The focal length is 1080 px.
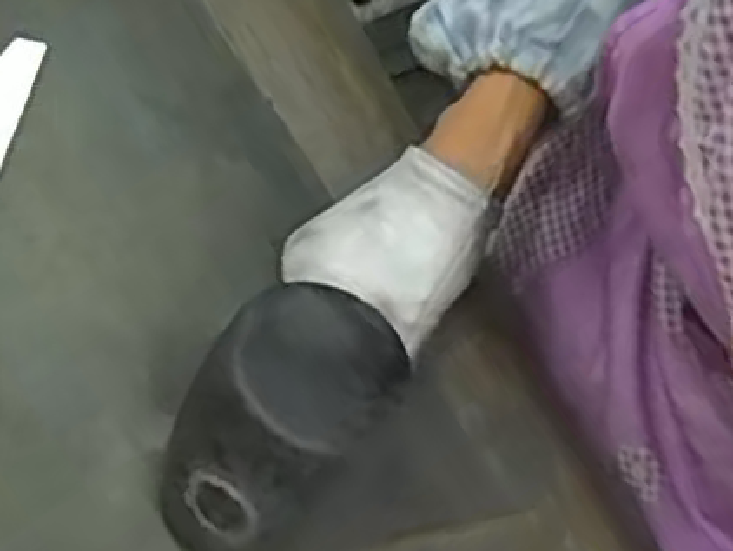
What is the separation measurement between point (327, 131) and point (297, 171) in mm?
26

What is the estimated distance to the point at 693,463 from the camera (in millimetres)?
460

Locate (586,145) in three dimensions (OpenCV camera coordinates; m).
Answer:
(0.107, -0.064, 0.534)

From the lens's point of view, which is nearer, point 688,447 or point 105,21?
point 688,447

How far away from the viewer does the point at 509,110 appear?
43.1cm

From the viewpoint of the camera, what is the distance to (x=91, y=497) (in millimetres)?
454

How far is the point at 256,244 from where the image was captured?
50.2 cm

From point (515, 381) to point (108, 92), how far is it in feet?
0.789

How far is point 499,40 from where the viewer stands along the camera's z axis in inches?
16.97

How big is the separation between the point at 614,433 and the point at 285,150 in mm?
199

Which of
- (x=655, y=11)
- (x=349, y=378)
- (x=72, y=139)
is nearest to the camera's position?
(x=655, y=11)

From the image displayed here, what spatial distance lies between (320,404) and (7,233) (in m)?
0.215

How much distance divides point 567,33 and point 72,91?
244 millimetres

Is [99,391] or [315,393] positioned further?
[99,391]

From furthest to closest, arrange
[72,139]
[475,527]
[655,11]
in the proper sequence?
[72,139] > [475,527] > [655,11]

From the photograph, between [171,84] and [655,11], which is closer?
[655,11]

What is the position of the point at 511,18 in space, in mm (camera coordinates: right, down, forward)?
(58, -102, 430)

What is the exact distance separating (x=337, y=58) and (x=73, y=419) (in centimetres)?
21.8

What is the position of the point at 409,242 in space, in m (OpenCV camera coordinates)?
(0.016, -0.013, 0.422)

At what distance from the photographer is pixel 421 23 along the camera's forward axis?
456mm

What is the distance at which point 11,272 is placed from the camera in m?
0.483

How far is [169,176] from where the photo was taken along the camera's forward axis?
1.664 ft

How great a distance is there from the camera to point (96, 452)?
0.460m
